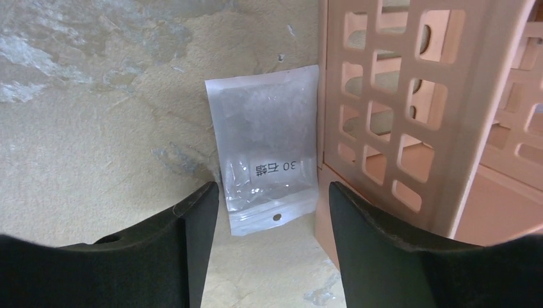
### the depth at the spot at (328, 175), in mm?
165

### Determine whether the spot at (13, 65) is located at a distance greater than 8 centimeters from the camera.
yep

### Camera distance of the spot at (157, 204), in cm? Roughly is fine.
15

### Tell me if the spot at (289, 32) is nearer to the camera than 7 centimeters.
nope

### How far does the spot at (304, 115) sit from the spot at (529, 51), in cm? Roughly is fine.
11

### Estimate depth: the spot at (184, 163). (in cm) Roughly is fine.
14

